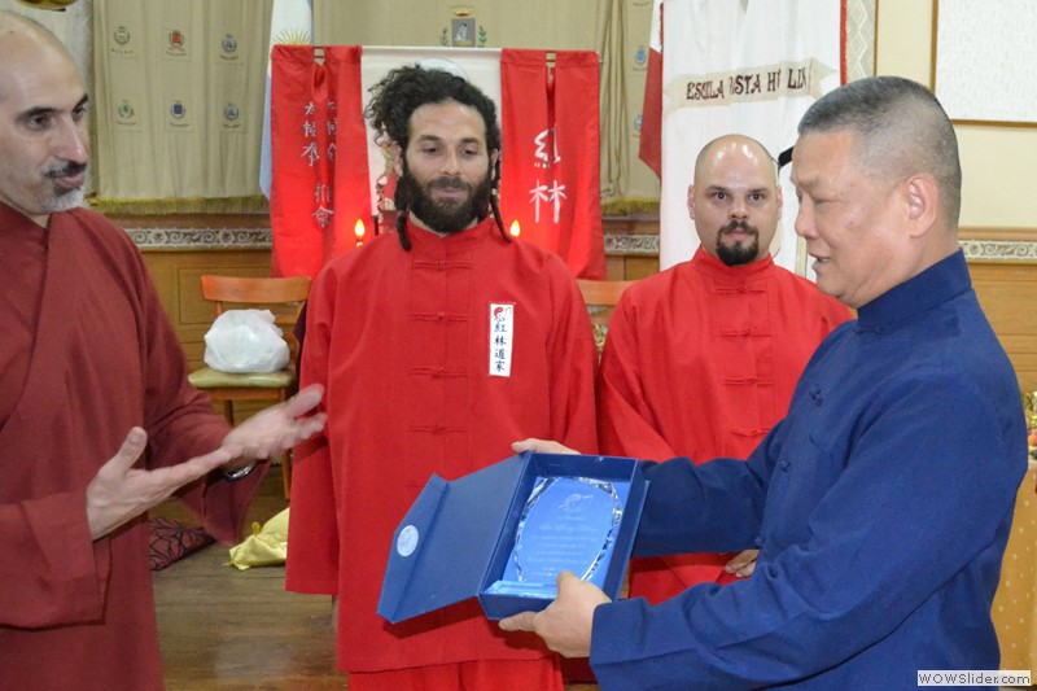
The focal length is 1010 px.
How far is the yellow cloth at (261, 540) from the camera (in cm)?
471.1
